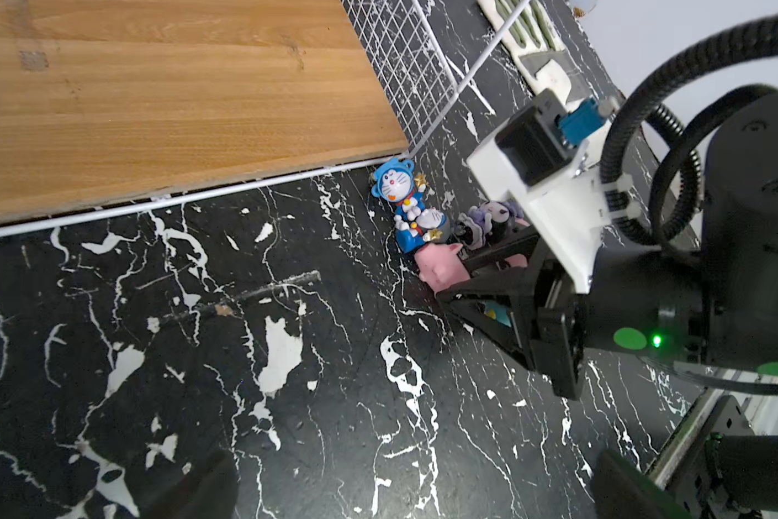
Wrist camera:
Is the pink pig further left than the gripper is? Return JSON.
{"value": false}

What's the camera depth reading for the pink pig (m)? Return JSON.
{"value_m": 0.267}

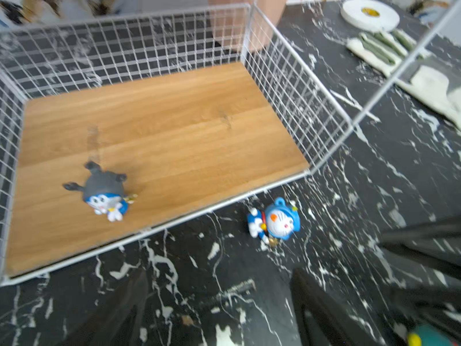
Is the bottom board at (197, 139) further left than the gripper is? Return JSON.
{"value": true}

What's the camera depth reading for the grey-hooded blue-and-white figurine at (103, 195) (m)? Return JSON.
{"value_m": 0.143}

